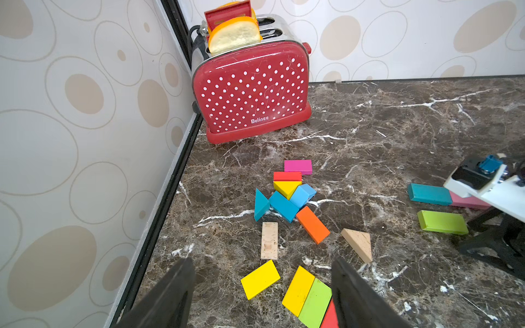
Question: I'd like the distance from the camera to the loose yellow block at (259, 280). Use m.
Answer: It's 0.300 m away.

